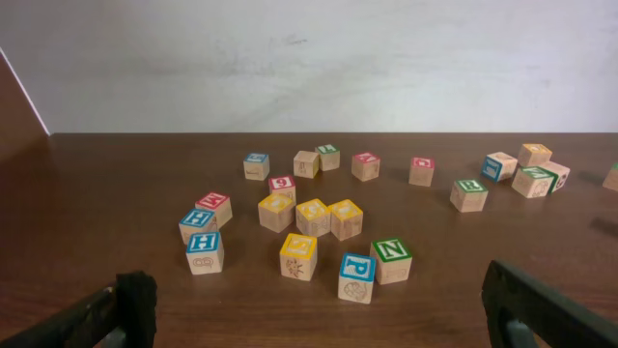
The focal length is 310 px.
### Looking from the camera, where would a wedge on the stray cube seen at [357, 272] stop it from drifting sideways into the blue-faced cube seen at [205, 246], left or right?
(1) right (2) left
2

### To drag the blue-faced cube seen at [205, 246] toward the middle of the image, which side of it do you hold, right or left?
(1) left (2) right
2

